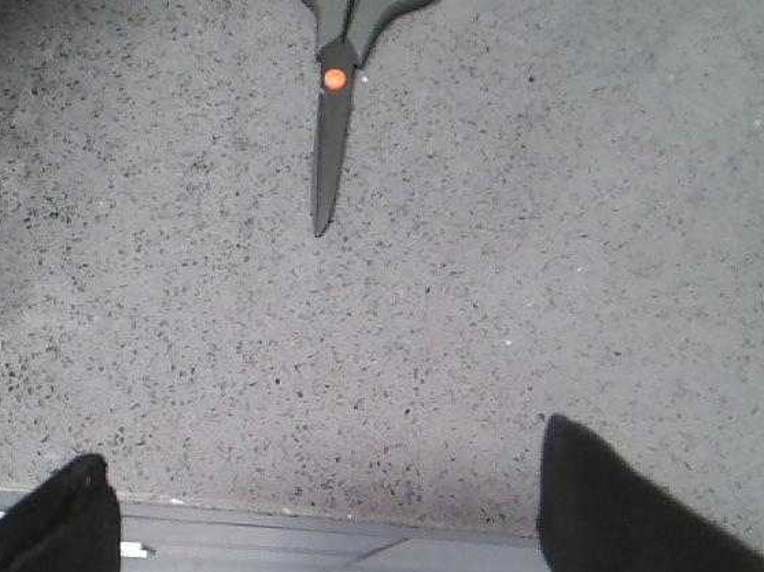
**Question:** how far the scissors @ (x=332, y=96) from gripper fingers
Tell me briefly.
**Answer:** That's about 239mm.

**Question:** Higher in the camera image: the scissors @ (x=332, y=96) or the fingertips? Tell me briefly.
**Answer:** In the camera image, the scissors @ (x=332, y=96) appears higher than the fingertips.

